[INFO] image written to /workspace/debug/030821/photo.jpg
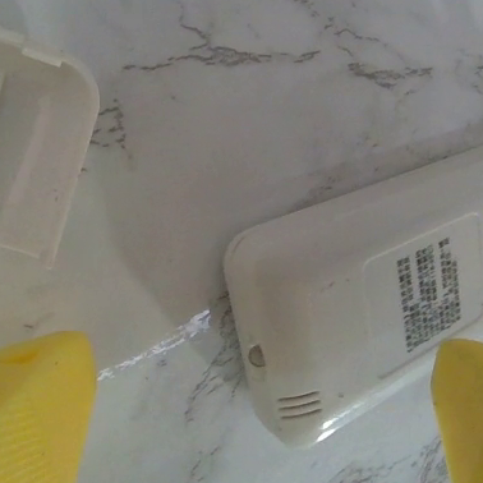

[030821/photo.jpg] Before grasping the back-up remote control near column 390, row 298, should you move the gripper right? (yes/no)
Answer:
yes
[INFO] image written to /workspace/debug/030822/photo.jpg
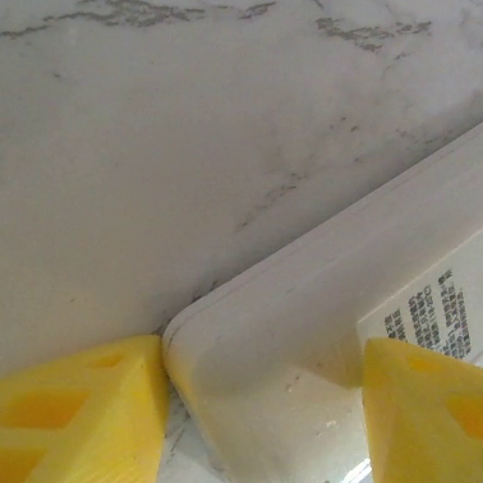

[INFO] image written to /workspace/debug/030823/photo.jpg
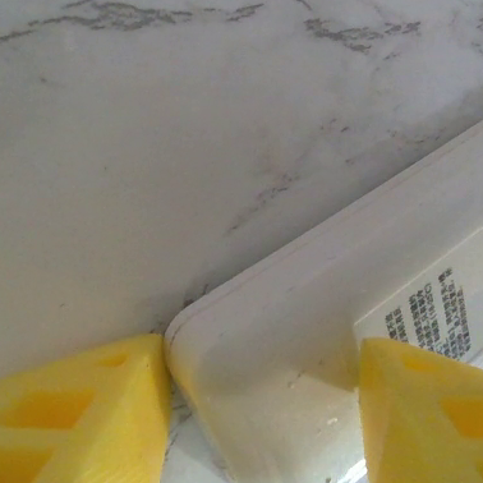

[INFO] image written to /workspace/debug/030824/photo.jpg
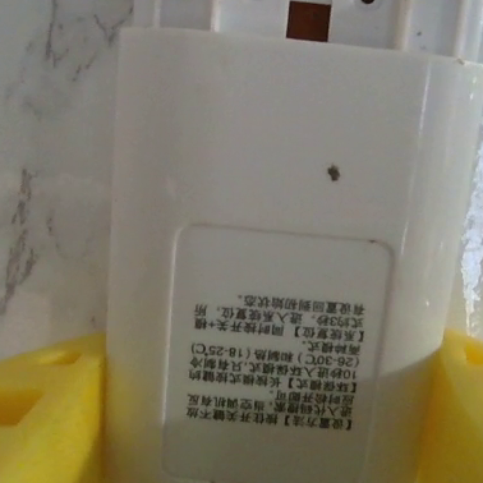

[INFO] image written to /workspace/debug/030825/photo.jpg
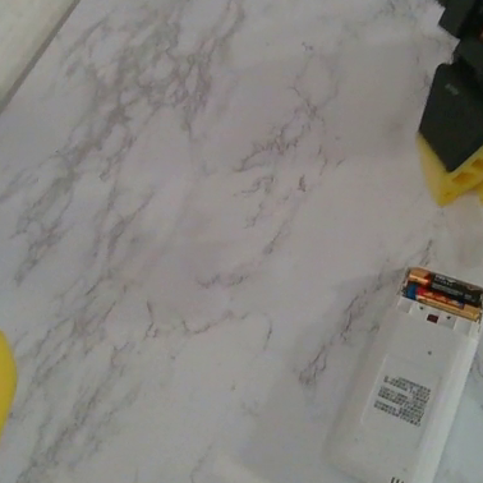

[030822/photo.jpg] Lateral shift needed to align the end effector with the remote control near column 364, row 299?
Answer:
Should be 1.8 centimetres to the right.
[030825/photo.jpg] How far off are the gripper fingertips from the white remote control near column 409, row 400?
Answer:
20.7 centimetres away.
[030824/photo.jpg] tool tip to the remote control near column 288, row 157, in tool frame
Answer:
Roughly 0.3 centimetres to the right, 4.7 centimetres up and 1.1 centimetres back.
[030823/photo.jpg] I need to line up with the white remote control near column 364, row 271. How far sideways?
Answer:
Around 1.8 centimetres to the right.
